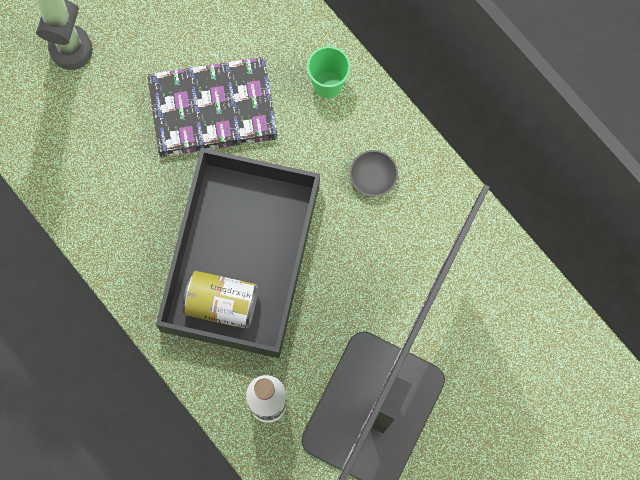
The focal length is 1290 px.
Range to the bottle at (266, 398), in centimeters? 186
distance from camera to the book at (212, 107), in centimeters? 216
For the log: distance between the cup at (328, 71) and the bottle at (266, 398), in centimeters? 63
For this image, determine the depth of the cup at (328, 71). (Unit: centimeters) 221
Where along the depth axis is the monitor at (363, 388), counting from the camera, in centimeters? 208
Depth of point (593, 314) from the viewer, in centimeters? 213
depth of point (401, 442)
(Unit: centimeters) 207
